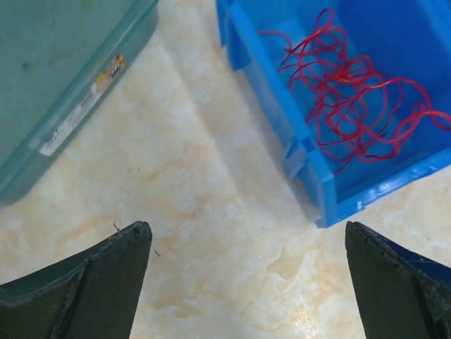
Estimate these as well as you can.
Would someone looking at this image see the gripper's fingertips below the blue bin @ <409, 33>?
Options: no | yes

yes

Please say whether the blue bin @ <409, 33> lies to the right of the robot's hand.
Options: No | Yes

Yes

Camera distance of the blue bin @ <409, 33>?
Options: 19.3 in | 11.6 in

11.6 in

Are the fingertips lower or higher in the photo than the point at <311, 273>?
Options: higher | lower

higher

